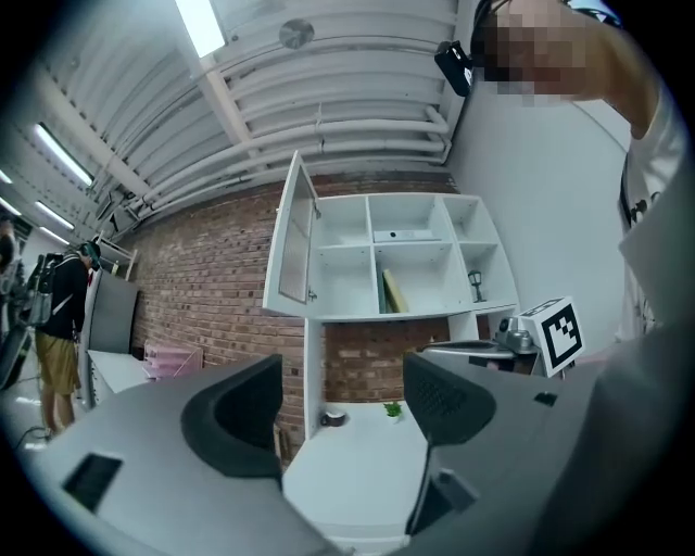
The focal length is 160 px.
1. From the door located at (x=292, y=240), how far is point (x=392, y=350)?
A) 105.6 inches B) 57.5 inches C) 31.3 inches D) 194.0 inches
C
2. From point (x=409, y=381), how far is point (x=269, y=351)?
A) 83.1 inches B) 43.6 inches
B
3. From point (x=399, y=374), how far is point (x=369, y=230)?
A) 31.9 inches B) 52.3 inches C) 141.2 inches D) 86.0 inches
A
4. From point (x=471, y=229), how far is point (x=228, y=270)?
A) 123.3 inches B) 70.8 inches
B
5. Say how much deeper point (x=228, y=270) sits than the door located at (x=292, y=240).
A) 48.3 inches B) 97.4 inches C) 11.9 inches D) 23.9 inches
D
